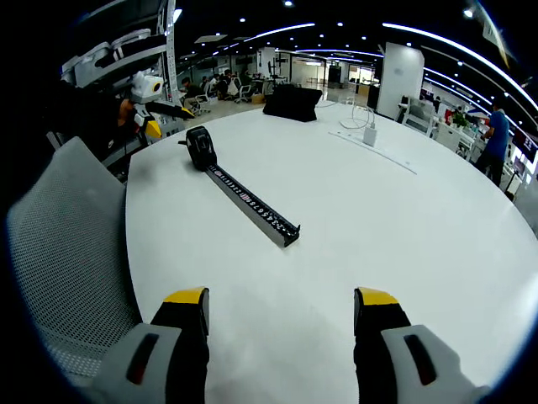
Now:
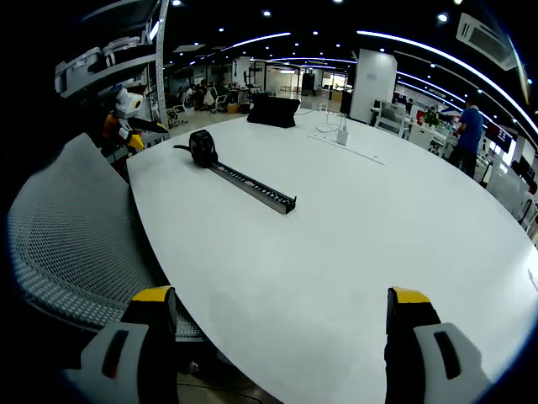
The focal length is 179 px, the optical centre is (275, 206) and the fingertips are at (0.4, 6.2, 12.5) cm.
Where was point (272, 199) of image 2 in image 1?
[270, 225]
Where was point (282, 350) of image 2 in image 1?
out of view
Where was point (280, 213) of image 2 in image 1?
[278, 245]
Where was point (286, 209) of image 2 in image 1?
[285, 240]
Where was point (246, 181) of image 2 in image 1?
[242, 194]
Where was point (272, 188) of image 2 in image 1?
[272, 209]
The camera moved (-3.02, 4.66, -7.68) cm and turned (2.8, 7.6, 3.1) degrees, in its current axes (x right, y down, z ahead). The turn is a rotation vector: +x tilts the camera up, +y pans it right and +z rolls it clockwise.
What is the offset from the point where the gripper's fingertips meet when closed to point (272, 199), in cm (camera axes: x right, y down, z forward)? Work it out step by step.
Same point in image 1: (270, 225)
Lens distortion: small
Corrected for the turn = (270, 225) rotated by (-2.8, -7.6, -3.1) degrees = (247, 235)
Parallax in y = 235 - 199 = 36 px
Pixels from centre = 235 - 206 = 29 px
Depth = (focal length * move down - pixels from centre * move ahead) / parallax = (179 * 4.66 - 29 * (-7.68)) / 36 = (834.14 - (-222.72)) / 36 = 1056.86 / 36 = 29.4 cm
Right of the camera = (x - centre x) * depth / focal length = (272 - 275) * 29.4 / 179 = -0.5 cm
Down from the camera = (y - centre y) * depth / focal length = (199 - 206) * 29.4 / 179 = -1.1 cm
Offset = (right, down, depth) - fingertips = (-0.5, -1.1, 29.4) - (0.4, 6.2, 12.5) = (-0.9, -7.3, 16.9) cm
If I closed now, would that point be between the fingertips? no
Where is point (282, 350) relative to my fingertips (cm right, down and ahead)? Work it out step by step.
Same point in image 1: out of view, so can't triangulate
Depth by eye: about 13.6 cm
Right of the camera: about 0.6 cm
Down from the camera: about 14.3 cm
Offset = (right, down, depth) - fingertips = (0.6, 14.3, 13.6) - (0.4, 6.2, 12.5) = (0.2, 8.1, 1.1) cm
If I closed now, would that point be between the fingertips? no
